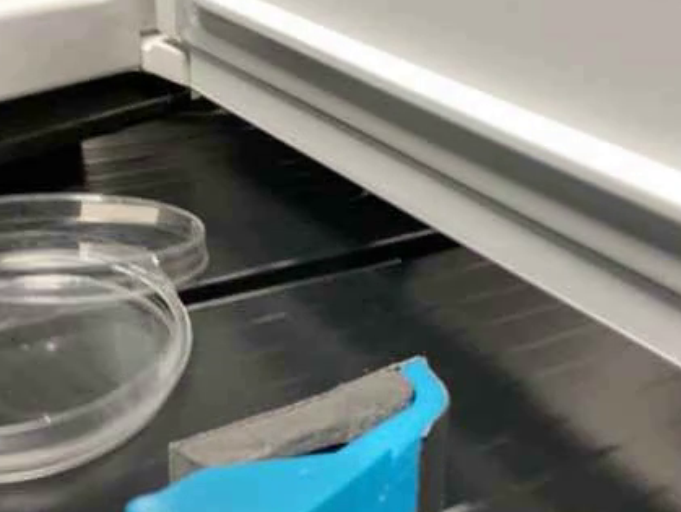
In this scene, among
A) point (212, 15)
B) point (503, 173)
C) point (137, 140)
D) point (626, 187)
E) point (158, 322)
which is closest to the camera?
point (626, 187)

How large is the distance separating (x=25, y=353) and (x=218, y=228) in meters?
0.105

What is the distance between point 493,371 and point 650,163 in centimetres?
9.4

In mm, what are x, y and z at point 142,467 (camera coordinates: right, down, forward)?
(-54, 58, 197)

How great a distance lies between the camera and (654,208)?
0.171 m

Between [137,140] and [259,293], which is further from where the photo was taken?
[137,140]

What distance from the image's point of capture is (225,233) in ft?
1.015

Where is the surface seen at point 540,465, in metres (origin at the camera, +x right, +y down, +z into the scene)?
(0.058, 0.060, 0.208)

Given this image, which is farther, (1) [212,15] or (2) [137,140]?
(2) [137,140]

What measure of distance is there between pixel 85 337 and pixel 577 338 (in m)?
0.170

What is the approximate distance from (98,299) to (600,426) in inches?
6.67

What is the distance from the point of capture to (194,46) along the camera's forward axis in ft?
1.072

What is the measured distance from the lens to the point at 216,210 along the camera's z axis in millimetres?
325

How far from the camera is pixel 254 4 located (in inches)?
11.06

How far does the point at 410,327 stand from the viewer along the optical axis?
0.261 meters

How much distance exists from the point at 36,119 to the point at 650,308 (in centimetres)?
25.9

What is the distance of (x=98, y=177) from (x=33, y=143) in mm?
36

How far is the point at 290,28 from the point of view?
26.2cm

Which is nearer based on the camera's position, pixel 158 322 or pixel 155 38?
pixel 158 322

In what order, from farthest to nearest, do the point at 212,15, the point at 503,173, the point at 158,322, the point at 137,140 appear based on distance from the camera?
the point at 137,140
the point at 212,15
the point at 158,322
the point at 503,173

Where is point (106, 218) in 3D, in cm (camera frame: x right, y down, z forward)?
(-9.3, -1.5, 29.1)

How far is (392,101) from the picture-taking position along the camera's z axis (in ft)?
0.773

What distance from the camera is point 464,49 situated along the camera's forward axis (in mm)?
212
